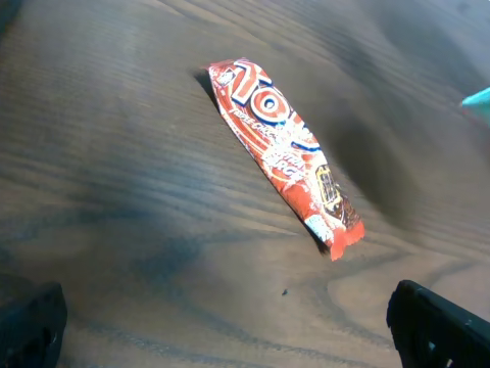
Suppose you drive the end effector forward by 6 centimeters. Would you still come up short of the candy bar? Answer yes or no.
Yes
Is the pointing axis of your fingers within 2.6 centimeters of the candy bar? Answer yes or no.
No
